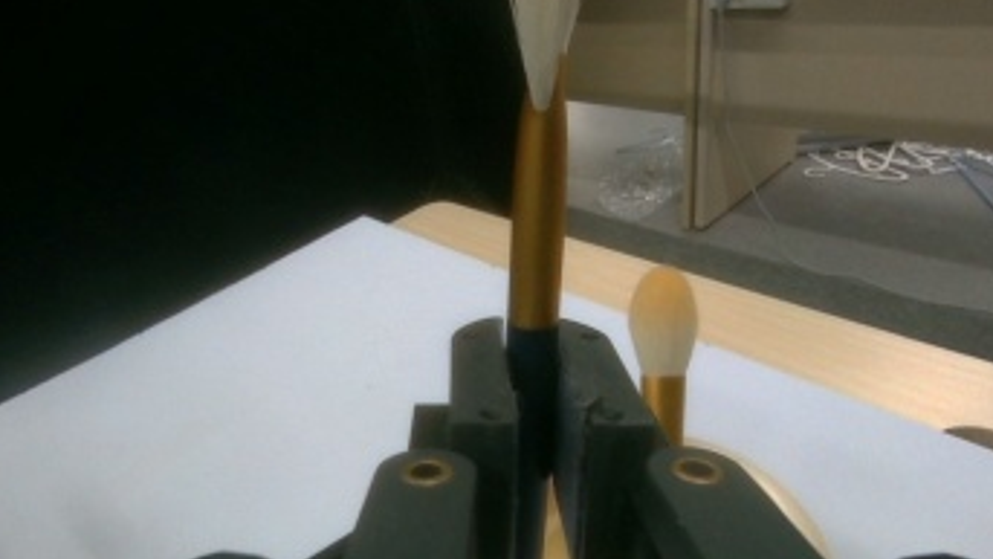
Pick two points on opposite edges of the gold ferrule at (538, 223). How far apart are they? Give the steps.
Physical span ≈ 3.0 cm
Endpoints: (534, 329), (543, 112)
Span in the image = √((543 − 534)² + (329 − 112)²) = 217 px
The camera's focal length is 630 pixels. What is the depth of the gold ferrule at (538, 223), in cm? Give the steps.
Depth = focal length × physical span ÷ span in the image = 630 × 3.0 ÷ 217 = 8.7 cm
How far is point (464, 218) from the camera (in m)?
0.662
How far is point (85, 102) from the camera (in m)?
0.775
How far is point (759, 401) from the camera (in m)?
0.364
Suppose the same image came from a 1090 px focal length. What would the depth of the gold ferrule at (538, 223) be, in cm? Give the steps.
Depth = focal length × physical span ÷ span in the image = 1090 × 3.0 ÷ 217 = 15.1 cm
